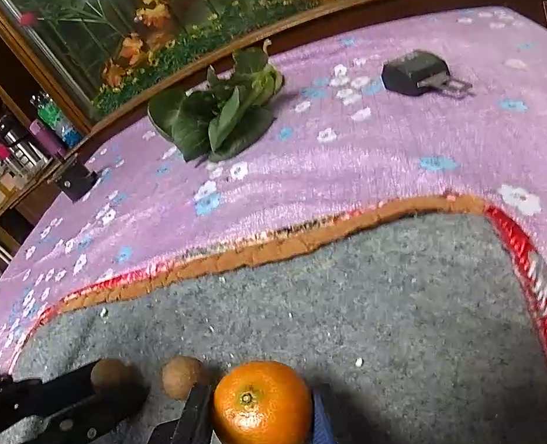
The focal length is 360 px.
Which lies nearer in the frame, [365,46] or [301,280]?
[301,280]

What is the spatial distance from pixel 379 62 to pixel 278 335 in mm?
334

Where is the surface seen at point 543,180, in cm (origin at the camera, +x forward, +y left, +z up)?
(15.5, -14.4, 3.2)

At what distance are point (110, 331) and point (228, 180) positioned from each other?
0.504 feet

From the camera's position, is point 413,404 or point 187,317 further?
point 187,317

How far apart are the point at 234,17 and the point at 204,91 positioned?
1.022m

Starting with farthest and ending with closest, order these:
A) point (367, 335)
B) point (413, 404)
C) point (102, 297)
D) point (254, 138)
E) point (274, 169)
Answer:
point (254, 138), point (274, 169), point (102, 297), point (367, 335), point (413, 404)

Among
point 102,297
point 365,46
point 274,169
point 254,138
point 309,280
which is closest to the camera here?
point 309,280

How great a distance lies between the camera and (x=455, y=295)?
12.4 centimetres

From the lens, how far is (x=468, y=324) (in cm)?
11.4

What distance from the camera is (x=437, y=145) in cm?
21.3

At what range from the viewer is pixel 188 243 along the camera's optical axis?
9.86 inches

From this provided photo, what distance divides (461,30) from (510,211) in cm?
33.3

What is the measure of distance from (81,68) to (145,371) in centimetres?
158.2

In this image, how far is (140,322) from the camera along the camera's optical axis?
0.206 m

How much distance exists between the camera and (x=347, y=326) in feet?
0.462

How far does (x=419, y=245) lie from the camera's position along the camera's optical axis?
0.148 meters

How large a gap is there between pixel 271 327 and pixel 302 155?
15.4 cm

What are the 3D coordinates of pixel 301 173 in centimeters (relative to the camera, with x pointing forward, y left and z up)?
(25.6, -2.0, 3.5)

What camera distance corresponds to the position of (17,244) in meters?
1.872

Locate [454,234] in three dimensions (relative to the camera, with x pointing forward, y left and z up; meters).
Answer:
(0.141, -0.077, -0.002)

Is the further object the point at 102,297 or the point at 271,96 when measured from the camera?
the point at 271,96

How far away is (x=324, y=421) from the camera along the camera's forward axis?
0.088 metres
